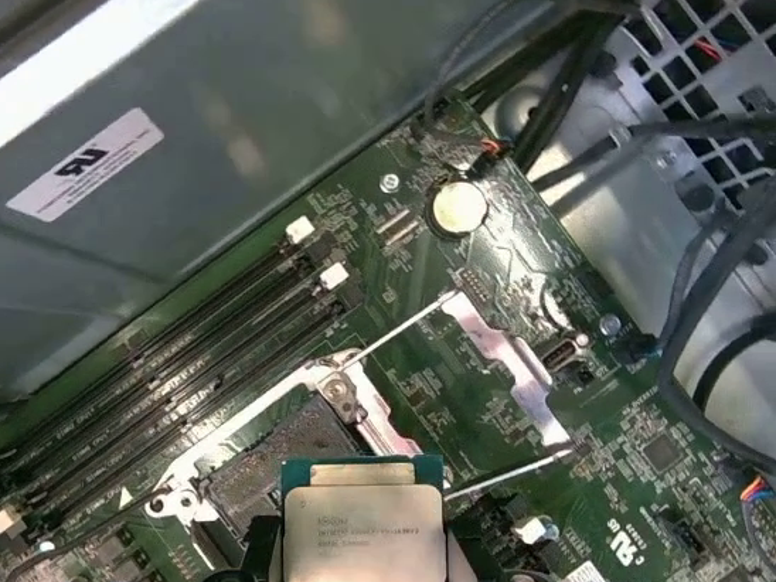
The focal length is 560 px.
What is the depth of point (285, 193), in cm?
20.9
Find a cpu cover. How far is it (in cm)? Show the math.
Position in the image: (510, 361)
Edges: (459, 293), (568, 438)
Apparent size = √((568 − 459)² + (438 − 293)²) = 181 px
True size ≈ 6.9 cm
Depth = focal length × true size ÷ apparent size = 560 × 6.9 ÷ 181 = 21.3 cm
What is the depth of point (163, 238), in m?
0.168
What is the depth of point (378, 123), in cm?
20.9
